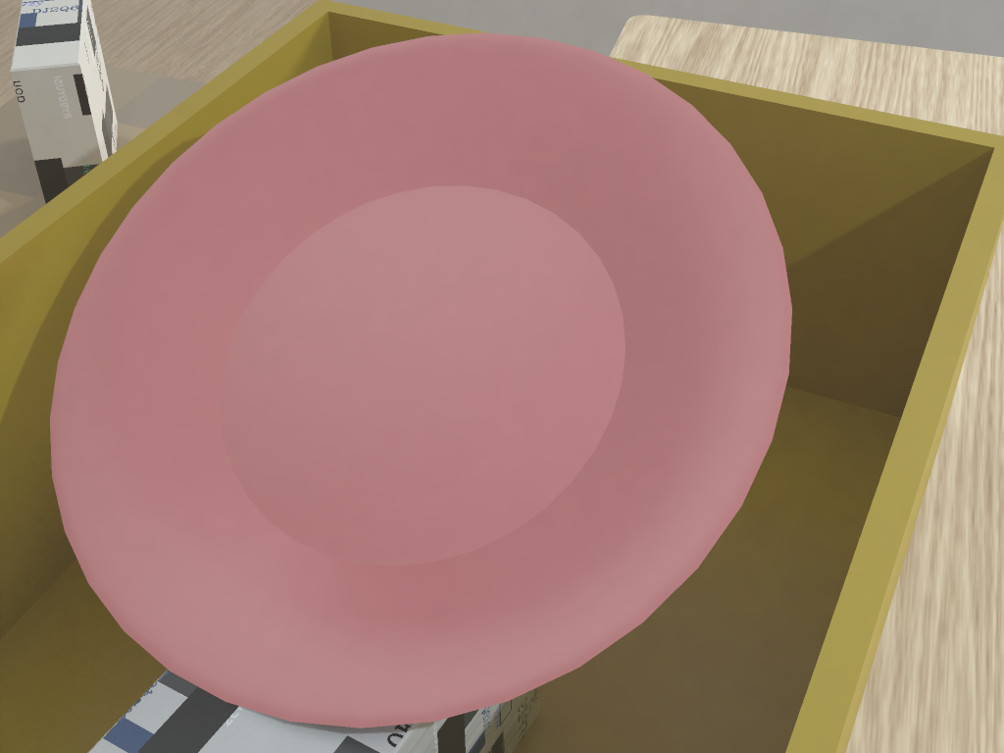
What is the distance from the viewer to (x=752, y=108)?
1.453ft

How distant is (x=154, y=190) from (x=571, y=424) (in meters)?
0.147

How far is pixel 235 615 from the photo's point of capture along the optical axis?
1.076 ft

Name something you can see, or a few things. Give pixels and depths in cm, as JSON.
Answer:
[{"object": "box", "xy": [63, 91], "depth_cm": 56.4}]

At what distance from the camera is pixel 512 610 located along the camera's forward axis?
12.27 inches

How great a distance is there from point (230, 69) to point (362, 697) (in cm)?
24.5

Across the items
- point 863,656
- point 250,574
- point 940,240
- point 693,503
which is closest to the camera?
point 863,656

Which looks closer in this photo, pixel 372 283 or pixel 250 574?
pixel 250 574

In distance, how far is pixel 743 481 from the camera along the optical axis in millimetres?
305

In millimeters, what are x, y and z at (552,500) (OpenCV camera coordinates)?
(13, 31, 331)

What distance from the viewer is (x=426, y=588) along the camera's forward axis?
0.325 m

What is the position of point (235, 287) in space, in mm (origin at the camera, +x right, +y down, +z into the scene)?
(-77, -26, 382)

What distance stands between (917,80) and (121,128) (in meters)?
0.418

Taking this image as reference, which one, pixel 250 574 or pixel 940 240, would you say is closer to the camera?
pixel 250 574

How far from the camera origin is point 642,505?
1.034 feet

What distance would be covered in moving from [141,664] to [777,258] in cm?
22.9

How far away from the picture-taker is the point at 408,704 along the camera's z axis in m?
0.301

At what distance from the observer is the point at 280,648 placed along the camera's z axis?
0.320 meters
